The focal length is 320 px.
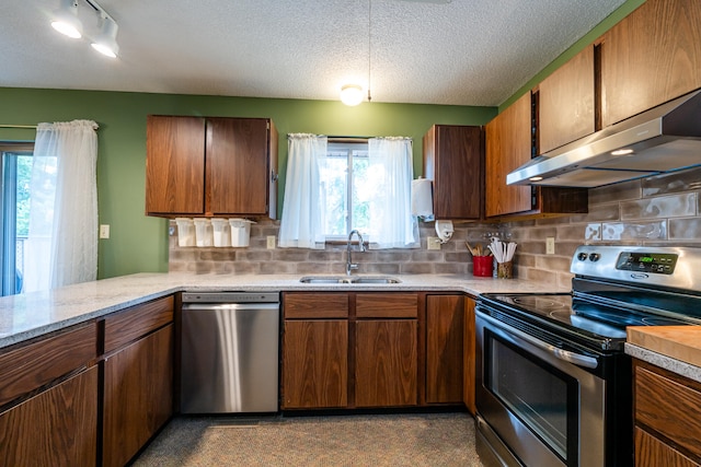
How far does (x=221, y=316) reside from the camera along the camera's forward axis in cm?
204

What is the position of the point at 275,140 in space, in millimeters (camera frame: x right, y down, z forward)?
(-612, -759, 2615)

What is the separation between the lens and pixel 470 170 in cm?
249

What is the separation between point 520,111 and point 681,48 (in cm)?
91

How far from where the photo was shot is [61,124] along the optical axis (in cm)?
259

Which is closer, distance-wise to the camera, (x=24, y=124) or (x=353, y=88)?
(x=353, y=88)

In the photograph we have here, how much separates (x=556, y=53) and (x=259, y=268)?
2660mm

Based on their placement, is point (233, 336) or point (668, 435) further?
point (233, 336)

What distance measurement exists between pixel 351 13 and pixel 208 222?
1779 millimetres

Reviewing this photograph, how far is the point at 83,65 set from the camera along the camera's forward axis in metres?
2.30

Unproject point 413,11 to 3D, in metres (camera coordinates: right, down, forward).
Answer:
(0.34, -1.20, 1.74)

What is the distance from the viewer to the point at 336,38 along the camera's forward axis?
197cm

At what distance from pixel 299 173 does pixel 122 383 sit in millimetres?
1807

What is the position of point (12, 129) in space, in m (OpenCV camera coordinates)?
(-2.74, -0.85, 2.61)

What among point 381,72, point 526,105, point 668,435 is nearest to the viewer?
point 668,435

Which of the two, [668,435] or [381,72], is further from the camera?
[381,72]

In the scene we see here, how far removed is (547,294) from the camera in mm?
1771

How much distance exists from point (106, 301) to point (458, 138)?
96.7 inches

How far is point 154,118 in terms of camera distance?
2357 millimetres

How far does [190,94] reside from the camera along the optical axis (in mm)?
2717

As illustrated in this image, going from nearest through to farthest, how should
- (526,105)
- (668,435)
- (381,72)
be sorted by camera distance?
(668,435) < (526,105) < (381,72)

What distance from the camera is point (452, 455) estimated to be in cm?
174

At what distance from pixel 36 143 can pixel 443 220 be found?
330 cm
